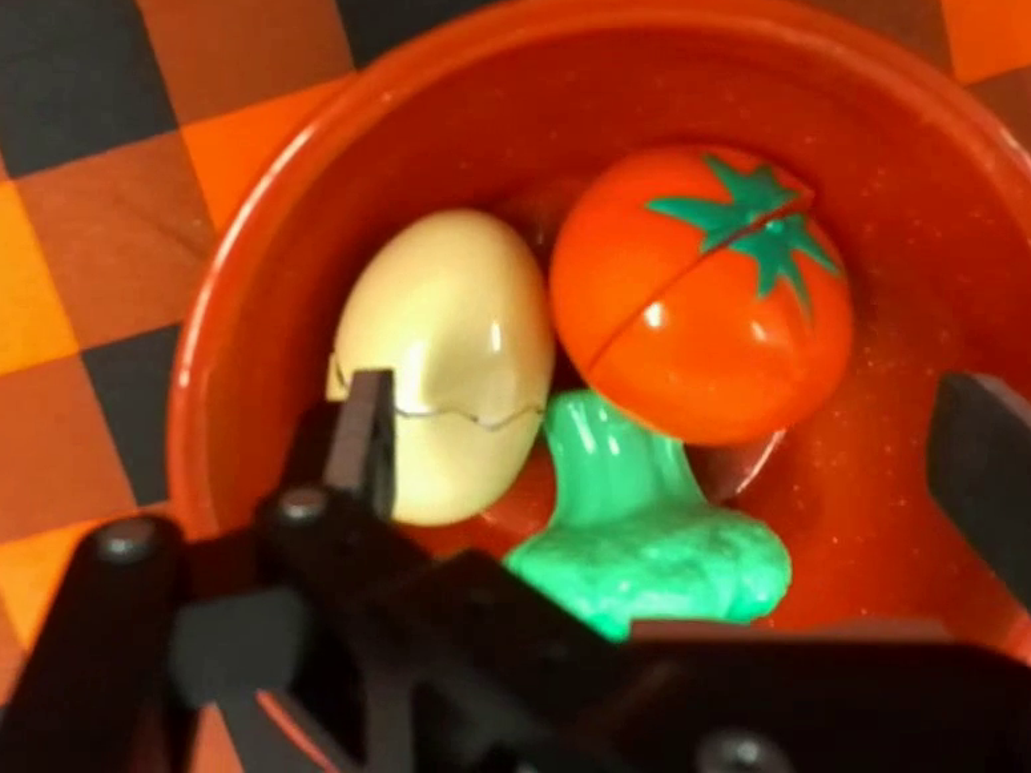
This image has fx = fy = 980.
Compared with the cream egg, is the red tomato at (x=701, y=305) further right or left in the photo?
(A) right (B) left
A
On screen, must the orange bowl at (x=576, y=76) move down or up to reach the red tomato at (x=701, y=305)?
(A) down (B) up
A
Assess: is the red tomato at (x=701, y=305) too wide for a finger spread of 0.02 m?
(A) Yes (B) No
A
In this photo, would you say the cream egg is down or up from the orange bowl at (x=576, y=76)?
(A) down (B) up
A
